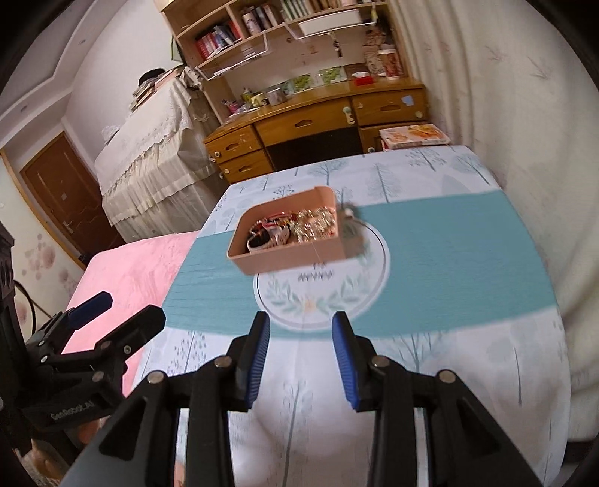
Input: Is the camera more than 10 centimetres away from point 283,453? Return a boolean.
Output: true
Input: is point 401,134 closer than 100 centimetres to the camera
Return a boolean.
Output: true
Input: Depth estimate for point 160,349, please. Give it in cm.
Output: About 33.0 centimetres from the camera.
